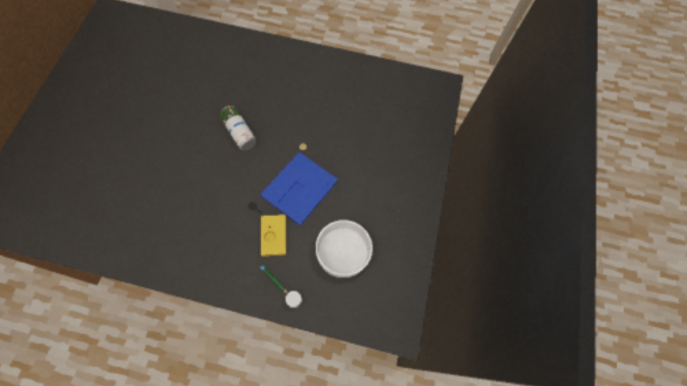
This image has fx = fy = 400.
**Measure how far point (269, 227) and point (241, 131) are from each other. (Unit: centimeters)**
roughly 28.8 cm

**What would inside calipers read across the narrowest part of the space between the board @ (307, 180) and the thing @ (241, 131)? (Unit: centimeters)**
roughly 11.4 cm

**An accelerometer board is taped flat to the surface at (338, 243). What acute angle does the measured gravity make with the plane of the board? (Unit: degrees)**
roughly 90 deg

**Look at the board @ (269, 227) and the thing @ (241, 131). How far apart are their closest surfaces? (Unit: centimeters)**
roughly 21.1 cm

